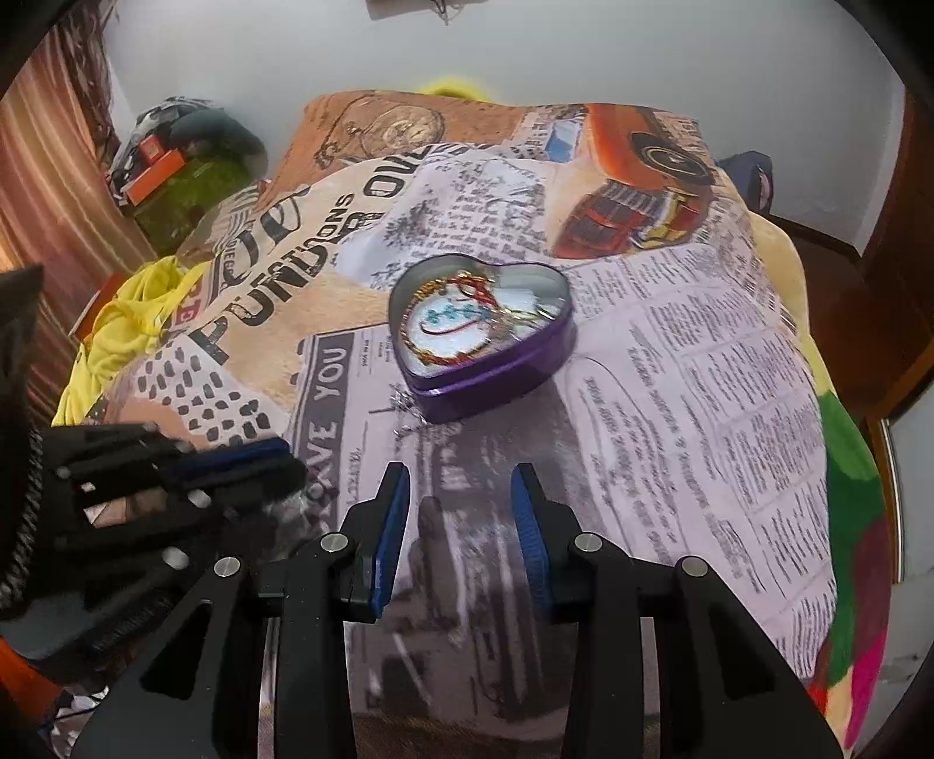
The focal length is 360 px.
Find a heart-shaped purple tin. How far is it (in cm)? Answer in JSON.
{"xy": [481, 333], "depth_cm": 18.1}
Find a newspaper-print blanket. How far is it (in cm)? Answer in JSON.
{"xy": [686, 428], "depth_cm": 14.3}
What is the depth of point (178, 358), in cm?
18.7
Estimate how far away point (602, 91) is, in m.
0.87
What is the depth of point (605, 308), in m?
0.20
